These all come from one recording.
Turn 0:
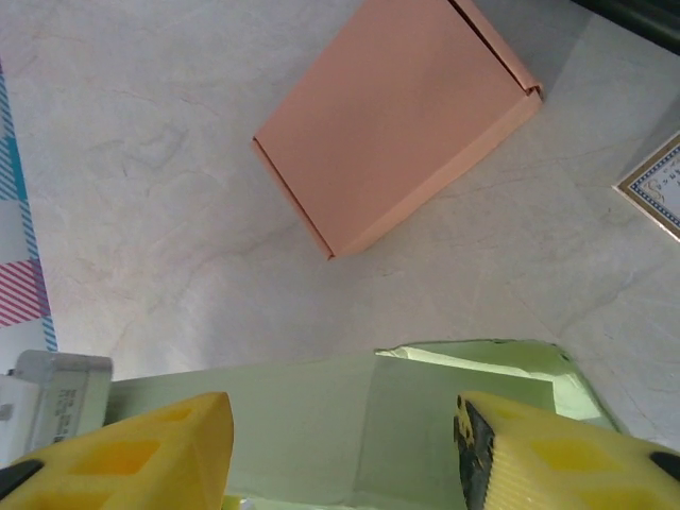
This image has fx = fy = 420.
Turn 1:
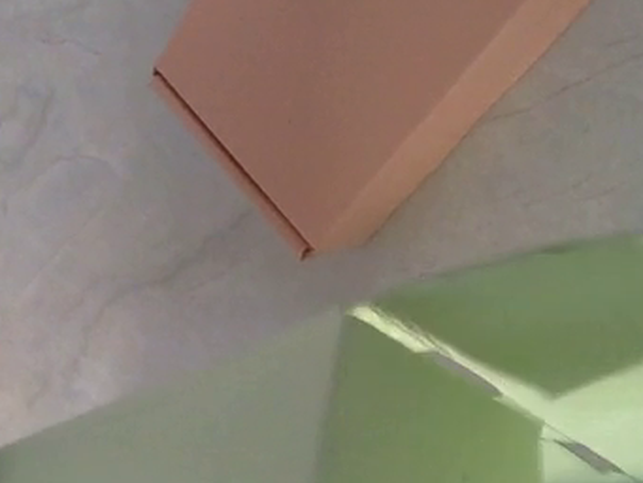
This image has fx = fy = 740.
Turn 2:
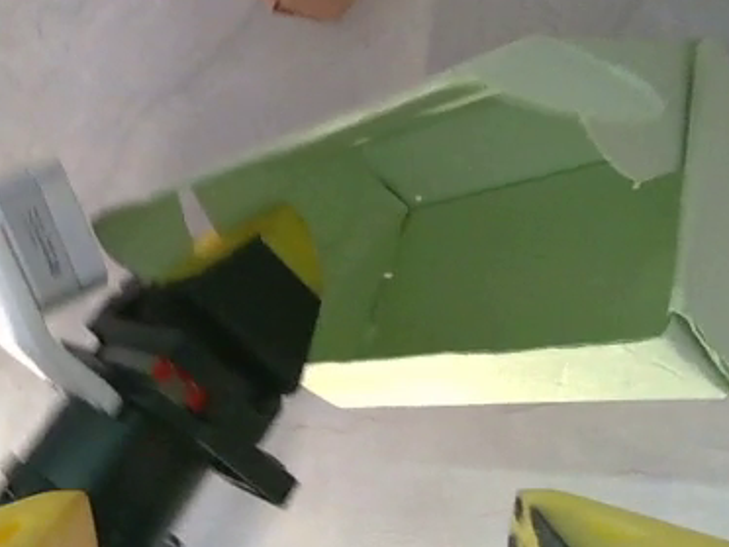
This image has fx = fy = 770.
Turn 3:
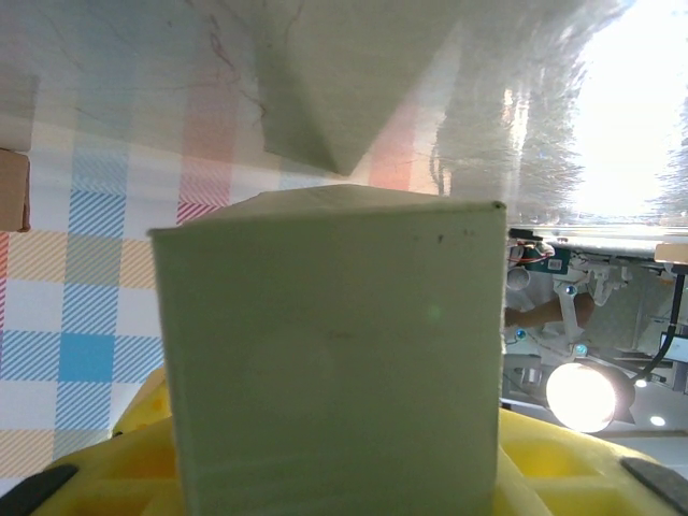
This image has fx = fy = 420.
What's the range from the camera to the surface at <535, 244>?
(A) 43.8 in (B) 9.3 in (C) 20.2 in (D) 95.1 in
C
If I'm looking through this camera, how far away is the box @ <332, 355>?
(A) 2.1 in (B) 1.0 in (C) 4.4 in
A
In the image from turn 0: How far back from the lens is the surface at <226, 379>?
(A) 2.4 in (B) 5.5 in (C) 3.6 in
B
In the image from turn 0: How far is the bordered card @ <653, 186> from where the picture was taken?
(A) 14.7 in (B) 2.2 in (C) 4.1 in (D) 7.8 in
D
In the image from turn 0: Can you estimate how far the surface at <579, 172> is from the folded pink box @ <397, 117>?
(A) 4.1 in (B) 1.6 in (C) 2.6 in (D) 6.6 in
A
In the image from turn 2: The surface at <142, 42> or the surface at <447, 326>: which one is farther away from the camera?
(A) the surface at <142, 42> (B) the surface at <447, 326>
A
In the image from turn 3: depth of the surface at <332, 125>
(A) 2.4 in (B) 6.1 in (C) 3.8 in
C
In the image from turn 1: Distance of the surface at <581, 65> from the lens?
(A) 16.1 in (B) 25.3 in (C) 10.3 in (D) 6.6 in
C
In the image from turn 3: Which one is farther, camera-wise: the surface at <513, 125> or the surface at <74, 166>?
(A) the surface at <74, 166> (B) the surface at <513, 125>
A
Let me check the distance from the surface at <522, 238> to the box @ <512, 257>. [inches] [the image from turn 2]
0.3 in
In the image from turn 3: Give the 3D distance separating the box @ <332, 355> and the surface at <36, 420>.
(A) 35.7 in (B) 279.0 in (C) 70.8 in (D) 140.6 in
A
